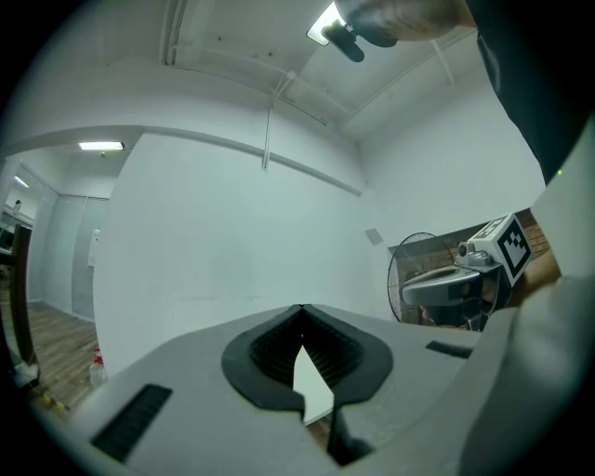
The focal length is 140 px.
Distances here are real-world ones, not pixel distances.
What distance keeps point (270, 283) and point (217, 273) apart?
0.33 meters

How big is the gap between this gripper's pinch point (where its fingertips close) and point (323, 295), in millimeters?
1066

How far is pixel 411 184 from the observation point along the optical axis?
132.5 cm

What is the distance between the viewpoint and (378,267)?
4.960 feet

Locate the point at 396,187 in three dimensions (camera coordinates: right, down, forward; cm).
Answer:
(120.6, -60.1, 147.6)

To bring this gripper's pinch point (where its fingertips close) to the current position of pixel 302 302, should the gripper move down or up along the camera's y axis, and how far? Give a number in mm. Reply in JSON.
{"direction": "down", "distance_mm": 433}

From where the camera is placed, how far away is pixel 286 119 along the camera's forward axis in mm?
1324

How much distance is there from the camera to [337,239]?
131.1cm

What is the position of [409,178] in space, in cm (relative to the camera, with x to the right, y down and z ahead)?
(132.1, -69.2, 134.6)

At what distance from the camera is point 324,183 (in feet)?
4.66

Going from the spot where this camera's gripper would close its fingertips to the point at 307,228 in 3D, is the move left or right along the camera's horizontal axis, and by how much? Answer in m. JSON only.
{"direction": "right", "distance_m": 0.063}

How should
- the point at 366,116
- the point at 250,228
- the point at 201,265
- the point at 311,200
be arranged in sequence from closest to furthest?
the point at 201,265 < the point at 250,228 < the point at 311,200 < the point at 366,116

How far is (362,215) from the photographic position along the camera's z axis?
1652mm

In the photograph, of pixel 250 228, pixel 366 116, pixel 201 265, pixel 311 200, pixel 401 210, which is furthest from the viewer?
pixel 366 116

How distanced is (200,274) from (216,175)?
66.8 centimetres

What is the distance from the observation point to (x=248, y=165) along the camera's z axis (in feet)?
3.30

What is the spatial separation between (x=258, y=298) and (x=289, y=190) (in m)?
0.87

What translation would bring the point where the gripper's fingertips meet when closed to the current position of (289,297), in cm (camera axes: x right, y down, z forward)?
(-7.1, 37.1, 81.6)

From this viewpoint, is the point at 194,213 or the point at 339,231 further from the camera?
the point at 339,231

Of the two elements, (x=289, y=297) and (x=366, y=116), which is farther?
(x=366, y=116)

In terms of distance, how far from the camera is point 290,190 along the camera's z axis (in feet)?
3.80

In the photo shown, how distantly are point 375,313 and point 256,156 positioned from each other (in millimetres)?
2009

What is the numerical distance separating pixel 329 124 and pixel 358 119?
459 millimetres

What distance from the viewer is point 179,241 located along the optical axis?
26.00 inches

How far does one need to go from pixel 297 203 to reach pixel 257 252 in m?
0.54

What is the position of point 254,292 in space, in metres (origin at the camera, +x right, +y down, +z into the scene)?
(-0.275, 0.351, 0.814)

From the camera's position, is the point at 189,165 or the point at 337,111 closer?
the point at 189,165
